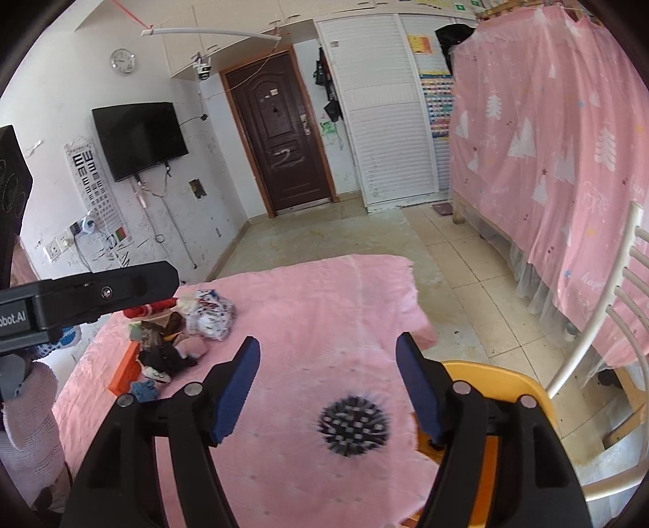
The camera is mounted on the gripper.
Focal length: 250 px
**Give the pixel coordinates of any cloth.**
[325, 293]

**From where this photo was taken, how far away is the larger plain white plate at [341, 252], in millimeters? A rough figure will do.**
The camera can't see the larger plain white plate from here.

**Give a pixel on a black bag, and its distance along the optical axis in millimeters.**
[162, 360], 223 mm

